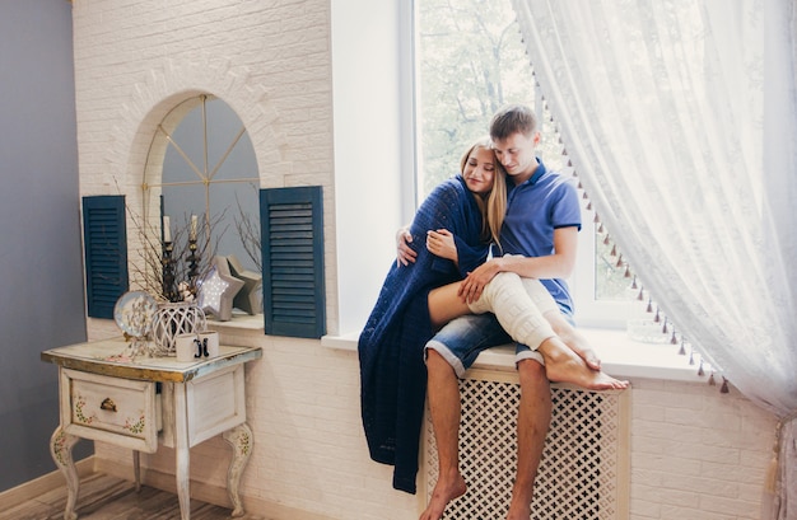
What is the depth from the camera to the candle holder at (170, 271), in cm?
255.3
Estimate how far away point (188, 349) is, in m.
2.412
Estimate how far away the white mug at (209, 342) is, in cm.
247.1
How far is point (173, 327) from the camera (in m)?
2.508
